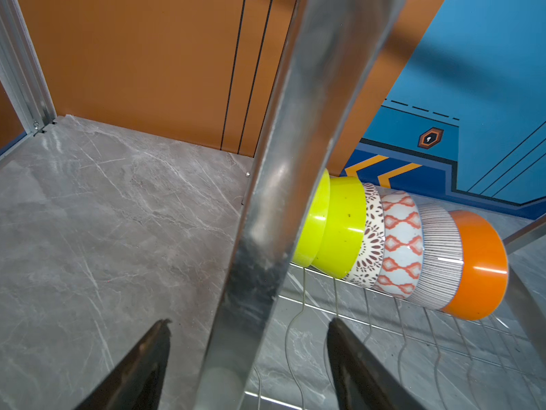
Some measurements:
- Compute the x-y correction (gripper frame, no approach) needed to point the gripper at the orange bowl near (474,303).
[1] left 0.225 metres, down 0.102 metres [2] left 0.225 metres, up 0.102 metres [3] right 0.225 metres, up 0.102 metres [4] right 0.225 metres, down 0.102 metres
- [4] right 0.225 metres, down 0.102 metres
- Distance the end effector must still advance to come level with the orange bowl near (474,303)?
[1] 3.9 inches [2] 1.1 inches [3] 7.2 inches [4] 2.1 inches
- [1] 3.9 inches
